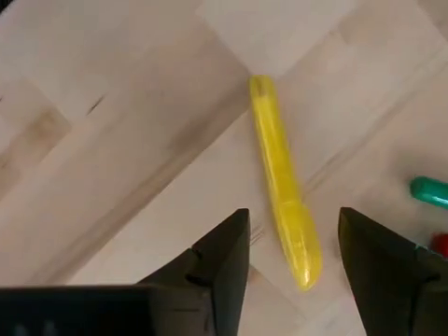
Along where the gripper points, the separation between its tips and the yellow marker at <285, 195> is 15 millimeters.
